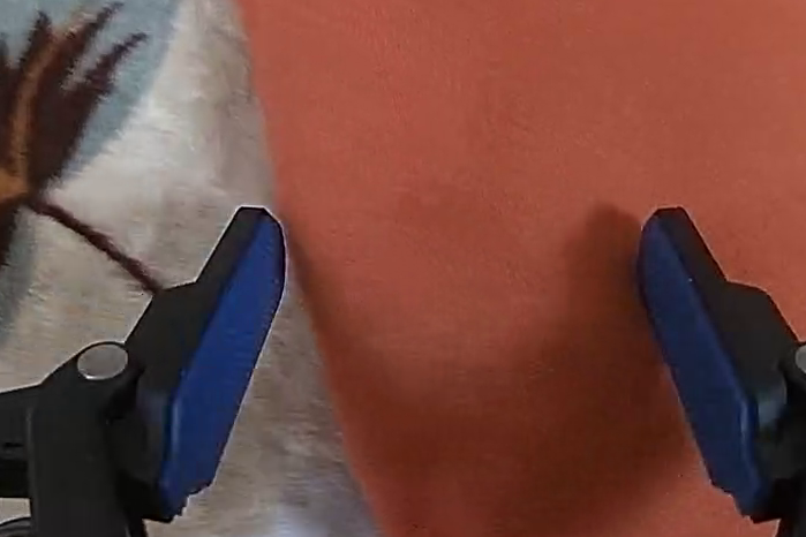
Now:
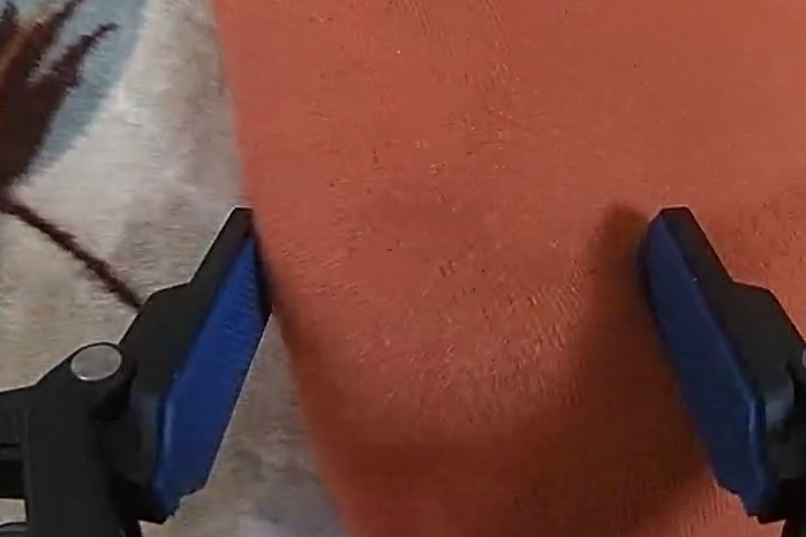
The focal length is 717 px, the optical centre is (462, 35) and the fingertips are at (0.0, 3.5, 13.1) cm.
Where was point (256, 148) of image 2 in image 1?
[283, 152]
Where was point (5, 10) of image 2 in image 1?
[38, 20]
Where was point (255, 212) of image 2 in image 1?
[276, 214]
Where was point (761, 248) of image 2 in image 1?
[758, 248]
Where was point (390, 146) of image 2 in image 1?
[405, 150]
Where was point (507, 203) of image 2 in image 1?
[510, 203]
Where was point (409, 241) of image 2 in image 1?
[424, 240]
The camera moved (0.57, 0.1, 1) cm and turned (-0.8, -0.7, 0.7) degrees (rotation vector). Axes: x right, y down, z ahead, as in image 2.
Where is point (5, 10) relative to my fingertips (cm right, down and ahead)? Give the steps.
Match in image 1: (38, 20)
Lens distortion: too large to triangulate
Estimated depth ≈ 13.9 cm
Right of the camera ≈ -10.4 cm
Down from the camera ≈ -0.6 cm
From the fingertips = (right, down, depth) − fingertips = (-10.4, -0.6, 13.9) − (0.0, 3.5, 13.1) = (-10.4, -4.1, 0.8) cm
If I closed now, would that point be between the fingertips? no
